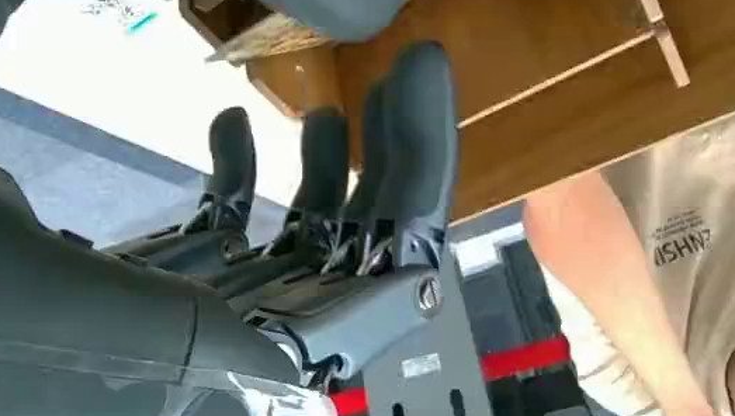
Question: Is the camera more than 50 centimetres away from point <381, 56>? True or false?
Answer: False

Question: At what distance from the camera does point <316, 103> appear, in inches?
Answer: 7.6 inches.

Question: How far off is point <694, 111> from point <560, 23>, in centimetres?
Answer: Looks like 4.8 centimetres.

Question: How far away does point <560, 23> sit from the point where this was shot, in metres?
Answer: About 0.168 metres from the camera.

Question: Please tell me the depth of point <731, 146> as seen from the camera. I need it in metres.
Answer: It's roughly 0.673 metres from the lens.

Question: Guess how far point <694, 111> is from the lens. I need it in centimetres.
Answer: Looks like 17.2 centimetres.

